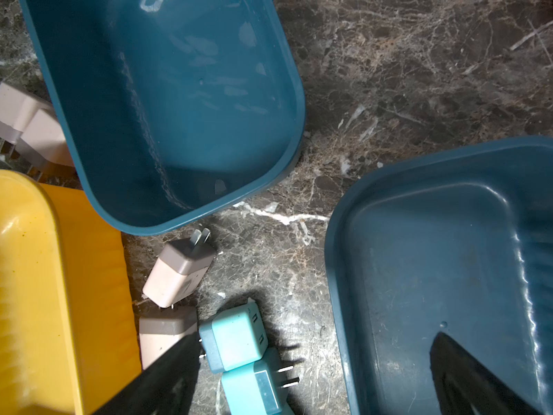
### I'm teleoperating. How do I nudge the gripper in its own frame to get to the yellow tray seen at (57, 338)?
Measured from the fingertips in the gripper's frame, the yellow tray seen at (57, 338) lies 10.4 inches left, 5.1 inches down and 3.8 inches forward.

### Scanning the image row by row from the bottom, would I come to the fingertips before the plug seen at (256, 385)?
No.

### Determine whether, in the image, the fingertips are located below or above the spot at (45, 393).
The fingertips appear above the spot at (45, 393) in the image.

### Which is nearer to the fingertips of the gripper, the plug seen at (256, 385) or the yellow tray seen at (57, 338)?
The jaws are nearer to one of the plug seen at (256, 385) and the yellow tray seen at (57, 338), namely the plug.

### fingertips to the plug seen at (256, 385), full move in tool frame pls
Measured from the fingertips in the gripper frame, the plug seen at (256, 385) lies 1.8 inches left, 4.5 inches down and 1.8 inches forward.

